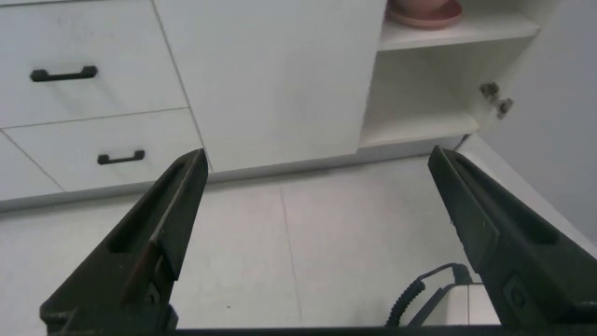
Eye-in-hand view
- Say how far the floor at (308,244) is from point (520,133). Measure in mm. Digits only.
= 599
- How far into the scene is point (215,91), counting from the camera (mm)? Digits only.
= 613
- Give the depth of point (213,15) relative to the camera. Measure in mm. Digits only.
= 501
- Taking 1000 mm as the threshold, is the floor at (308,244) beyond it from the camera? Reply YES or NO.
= NO.
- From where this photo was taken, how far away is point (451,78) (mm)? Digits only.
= 939
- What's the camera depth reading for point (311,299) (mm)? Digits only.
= 693
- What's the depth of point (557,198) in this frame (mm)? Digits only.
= 692
